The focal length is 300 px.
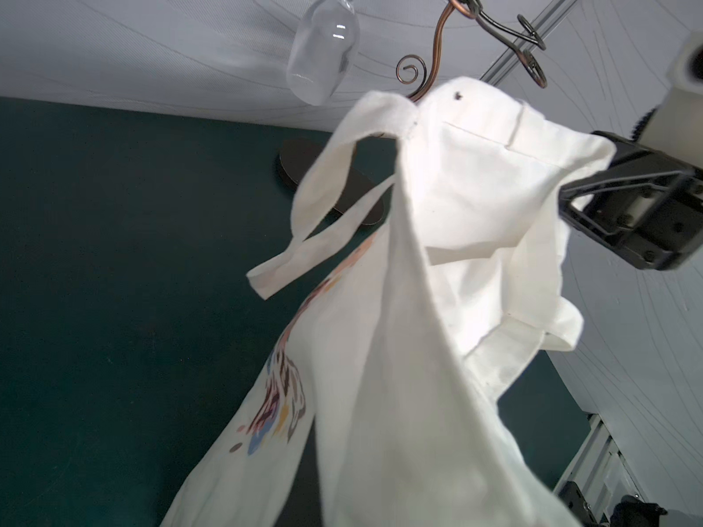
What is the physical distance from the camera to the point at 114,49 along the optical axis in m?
0.337

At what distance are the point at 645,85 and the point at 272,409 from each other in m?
0.771

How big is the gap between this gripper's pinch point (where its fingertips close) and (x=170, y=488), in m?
0.275

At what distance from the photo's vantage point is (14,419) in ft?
0.752

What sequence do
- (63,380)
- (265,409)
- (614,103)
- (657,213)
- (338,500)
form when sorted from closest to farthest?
(338,500) → (265,409) → (657,213) → (63,380) → (614,103)

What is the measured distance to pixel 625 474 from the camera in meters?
0.636

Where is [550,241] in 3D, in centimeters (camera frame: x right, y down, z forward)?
(11.8, -1.2, 18.1)

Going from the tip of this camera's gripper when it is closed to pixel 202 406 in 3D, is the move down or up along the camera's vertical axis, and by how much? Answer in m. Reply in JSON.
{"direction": "down", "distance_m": 0.092}

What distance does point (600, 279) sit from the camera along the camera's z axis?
2.091ft

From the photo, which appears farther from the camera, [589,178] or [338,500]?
[589,178]

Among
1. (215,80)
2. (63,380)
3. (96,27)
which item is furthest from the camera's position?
(215,80)

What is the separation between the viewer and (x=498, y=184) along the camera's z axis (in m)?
0.166

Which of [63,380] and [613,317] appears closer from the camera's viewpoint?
[63,380]

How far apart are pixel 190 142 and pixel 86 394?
0.323 meters

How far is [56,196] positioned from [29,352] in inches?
6.19

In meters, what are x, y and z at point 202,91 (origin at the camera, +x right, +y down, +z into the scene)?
(-0.226, -0.245, 0.428)

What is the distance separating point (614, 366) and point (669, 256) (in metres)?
0.586

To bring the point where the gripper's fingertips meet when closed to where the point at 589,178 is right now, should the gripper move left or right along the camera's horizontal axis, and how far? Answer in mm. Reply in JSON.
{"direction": "right", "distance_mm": 145}

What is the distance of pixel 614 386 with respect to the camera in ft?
2.125

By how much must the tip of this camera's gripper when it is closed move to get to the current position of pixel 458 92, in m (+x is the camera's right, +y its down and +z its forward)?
(0.054, -0.122, 0.041)

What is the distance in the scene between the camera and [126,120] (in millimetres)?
381

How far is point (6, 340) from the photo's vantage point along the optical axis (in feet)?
0.797

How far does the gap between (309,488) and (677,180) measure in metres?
0.253

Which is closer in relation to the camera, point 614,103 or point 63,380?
point 63,380

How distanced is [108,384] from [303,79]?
0.362m

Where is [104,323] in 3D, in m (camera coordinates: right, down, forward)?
(-0.249, 0.056, 0.285)

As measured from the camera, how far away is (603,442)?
2.113ft
